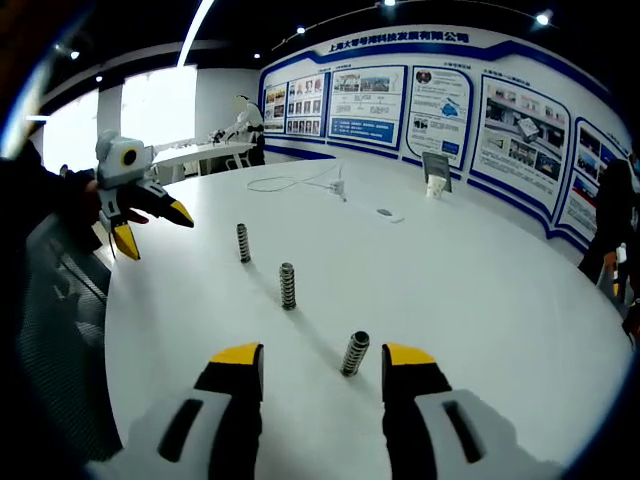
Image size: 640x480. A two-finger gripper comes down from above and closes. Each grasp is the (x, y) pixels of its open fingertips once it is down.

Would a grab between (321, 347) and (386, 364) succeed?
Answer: Yes

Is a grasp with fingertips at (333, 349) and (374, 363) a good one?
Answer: Yes

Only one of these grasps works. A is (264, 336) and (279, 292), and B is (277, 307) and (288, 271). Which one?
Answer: B

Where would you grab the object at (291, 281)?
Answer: [[268, 300], [304, 278]]

